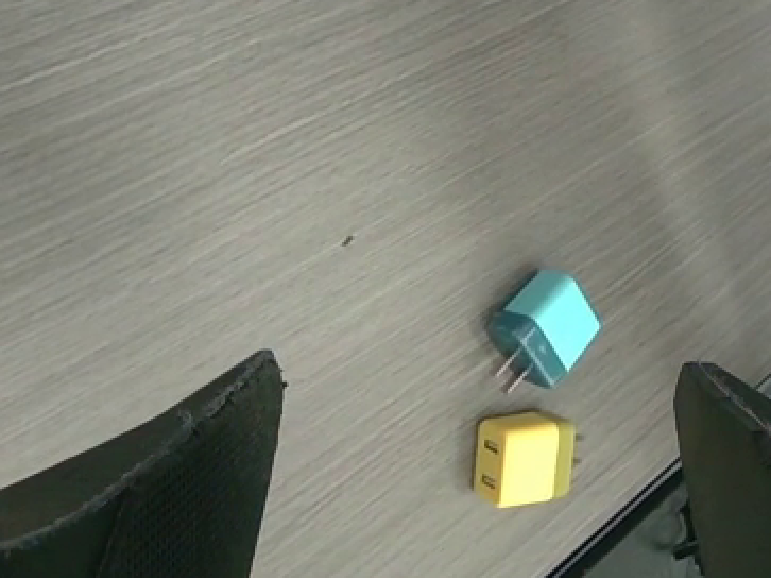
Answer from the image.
Hit the teal plug at pixel (546, 326) from its left side, as seen in the image: would it move toward the picture's middle? Answer: no
If I flick the teal plug at pixel (546, 326) sideways toward whichever left-or-right border of the image is farthest, does it go right or left? Answer: left
